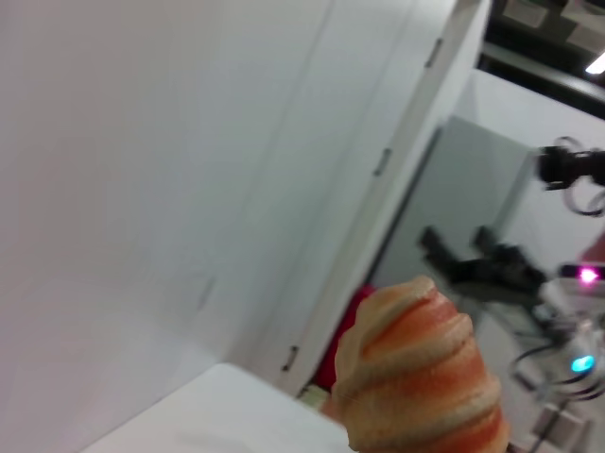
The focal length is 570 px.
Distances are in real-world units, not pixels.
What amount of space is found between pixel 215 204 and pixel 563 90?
7.998 feet

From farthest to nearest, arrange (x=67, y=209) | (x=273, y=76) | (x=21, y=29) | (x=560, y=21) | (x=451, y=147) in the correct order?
(x=560, y=21) > (x=451, y=147) > (x=273, y=76) > (x=67, y=209) > (x=21, y=29)

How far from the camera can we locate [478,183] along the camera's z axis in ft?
6.395

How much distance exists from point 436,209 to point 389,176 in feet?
2.209

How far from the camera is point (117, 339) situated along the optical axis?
1.614 ft

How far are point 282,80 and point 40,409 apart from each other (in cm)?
36.3

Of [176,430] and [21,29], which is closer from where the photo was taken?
[21,29]

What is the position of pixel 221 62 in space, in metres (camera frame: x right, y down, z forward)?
(-0.058, -0.129, 0.448)

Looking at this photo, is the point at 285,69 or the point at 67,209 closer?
the point at 67,209

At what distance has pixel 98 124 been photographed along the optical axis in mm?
343

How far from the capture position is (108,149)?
14.25 inches

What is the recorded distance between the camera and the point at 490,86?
200.9 cm

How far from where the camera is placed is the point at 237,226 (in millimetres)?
643

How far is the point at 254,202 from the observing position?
2.154ft

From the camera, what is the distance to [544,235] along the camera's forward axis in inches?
77.06

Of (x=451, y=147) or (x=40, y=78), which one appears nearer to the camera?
(x=40, y=78)

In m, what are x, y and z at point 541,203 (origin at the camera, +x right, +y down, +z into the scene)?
(0.823, -0.086, 1.951)

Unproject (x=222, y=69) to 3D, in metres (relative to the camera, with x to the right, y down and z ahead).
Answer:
(-0.058, -0.126, 0.454)

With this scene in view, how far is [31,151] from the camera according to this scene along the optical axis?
0.301 m

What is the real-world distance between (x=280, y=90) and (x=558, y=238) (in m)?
1.647

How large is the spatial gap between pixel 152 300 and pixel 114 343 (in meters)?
0.051

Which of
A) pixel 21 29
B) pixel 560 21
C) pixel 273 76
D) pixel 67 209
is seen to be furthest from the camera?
pixel 560 21

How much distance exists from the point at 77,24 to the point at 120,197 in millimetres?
135
